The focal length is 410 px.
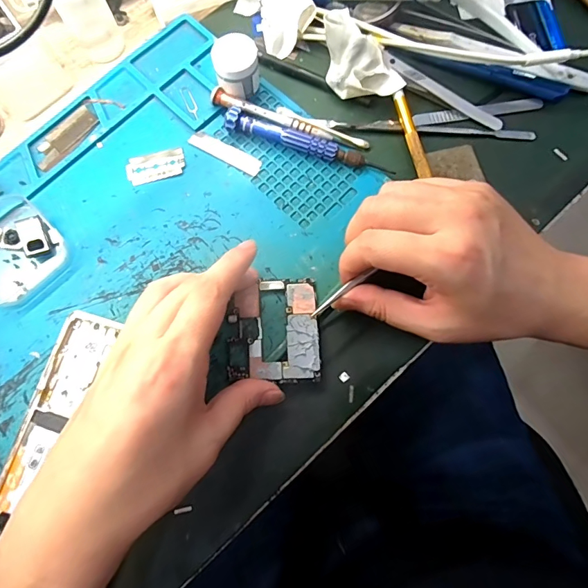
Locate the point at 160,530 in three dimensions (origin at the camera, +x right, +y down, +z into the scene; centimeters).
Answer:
(-7.9, 13.7, 24.6)

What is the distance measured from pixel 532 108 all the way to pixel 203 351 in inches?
11.62

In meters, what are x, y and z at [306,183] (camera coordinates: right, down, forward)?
(0.009, -0.080, 0.290)

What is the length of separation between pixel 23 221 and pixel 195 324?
0.166 metres

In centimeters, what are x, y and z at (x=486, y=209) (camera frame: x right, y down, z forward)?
(10.1, -4.5, 22.0)

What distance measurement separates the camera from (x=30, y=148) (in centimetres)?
29.0

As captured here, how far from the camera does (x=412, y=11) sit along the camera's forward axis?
31.7 cm

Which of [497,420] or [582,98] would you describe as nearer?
[582,98]

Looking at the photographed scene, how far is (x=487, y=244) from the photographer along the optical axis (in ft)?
0.694

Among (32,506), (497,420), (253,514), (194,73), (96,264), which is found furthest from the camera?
(497,420)

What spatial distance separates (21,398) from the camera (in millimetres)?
257

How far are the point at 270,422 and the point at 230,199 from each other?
0.152m

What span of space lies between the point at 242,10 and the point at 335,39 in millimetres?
96

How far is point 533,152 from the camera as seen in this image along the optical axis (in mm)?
300

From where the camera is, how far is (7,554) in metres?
0.174

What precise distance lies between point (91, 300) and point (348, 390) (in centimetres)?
17.8

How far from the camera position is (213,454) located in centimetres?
21.4

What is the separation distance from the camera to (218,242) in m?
0.280

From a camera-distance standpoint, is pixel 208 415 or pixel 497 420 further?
pixel 497 420

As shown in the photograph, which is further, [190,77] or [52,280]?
[190,77]

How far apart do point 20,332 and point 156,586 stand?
6.92 inches

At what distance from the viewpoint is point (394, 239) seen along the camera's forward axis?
0.221 meters

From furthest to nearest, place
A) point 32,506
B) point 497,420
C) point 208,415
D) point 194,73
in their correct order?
1. point 497,420
2. point 194,73
3. point 208,415
4. point 32,506
